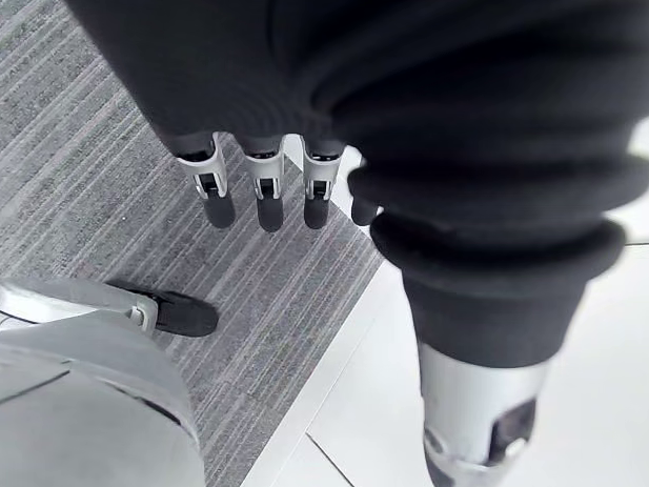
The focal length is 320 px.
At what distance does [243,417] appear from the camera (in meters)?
0.568

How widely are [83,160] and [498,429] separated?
23.32 inches

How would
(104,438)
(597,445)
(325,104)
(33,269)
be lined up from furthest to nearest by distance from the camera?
(33,269) > (597,445) > (104,438) > (325,104)

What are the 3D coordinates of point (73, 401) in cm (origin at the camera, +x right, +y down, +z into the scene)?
(-8.9, 5.6, 11.4)

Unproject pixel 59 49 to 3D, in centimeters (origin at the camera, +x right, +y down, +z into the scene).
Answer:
(-38.2, -27.9, 47.0)

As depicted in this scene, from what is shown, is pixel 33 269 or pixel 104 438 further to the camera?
pixel 33 269

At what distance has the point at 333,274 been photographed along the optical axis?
0.620 metres

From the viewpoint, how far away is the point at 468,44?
1.84 inches

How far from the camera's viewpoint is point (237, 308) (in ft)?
1.832

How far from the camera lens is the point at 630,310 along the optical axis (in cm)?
30.2

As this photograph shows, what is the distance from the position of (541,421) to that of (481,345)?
34.2cm

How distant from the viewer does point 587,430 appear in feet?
0.890

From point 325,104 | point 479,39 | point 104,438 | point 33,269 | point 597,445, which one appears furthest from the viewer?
point 33,269

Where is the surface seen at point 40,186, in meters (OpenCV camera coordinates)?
(-0.406, -0.081, 0.466)

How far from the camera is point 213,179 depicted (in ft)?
0.516

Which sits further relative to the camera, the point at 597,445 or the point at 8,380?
the point at 597,445

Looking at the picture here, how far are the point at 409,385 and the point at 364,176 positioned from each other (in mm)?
477

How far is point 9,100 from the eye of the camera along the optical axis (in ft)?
1.480

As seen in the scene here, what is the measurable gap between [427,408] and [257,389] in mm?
569

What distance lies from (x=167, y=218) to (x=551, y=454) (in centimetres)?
56.5

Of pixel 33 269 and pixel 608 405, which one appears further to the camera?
pixel 33 269

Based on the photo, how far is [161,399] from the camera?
14.9 centimetres

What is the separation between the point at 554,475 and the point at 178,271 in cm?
53.2
